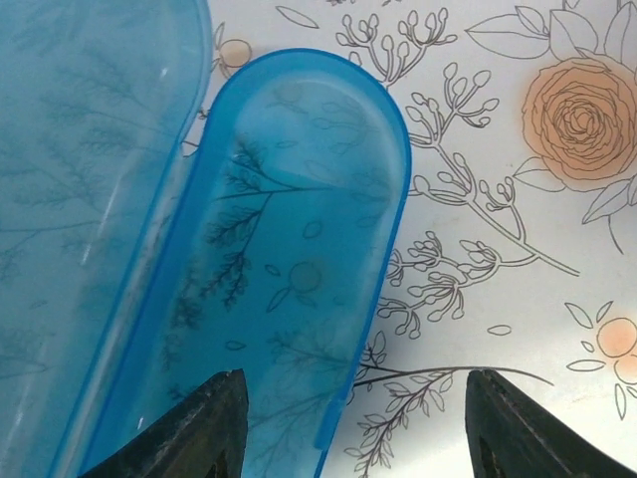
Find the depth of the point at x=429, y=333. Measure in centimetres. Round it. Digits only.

12

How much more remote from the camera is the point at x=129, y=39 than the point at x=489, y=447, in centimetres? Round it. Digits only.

5

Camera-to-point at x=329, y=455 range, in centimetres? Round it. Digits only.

12

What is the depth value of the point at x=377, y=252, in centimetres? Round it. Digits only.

13

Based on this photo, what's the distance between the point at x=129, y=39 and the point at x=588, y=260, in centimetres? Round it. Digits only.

15

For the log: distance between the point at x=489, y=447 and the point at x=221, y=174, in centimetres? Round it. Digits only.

10

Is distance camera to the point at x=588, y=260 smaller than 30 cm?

Yes.

